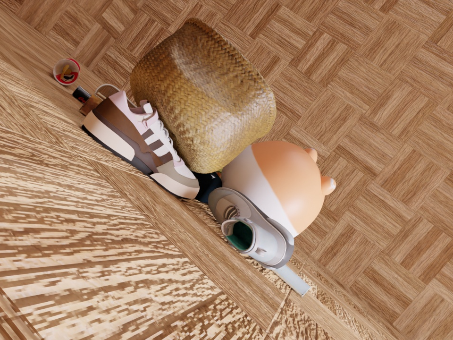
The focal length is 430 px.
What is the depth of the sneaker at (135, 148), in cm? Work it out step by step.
Edges: (87, 113), (199, 190)
True size across the line of sight ≈ 27.4 cm
Apparent size = √((199 - 87)² + (190 - 113)²) = 136 px
Depth = focal length · true size / apparent size = 430 · 27.4 / 136 = 86.6 cm
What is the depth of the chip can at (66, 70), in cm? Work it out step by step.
Edges: (52, 71), (80, 71)
True size across the line of sight ≈ 8.1 cm
Apparent size = 80 - 52 = 28 px
Depth = focal length · true size / apparent size = 430 · 8.1 / 28 = 124.4 cm
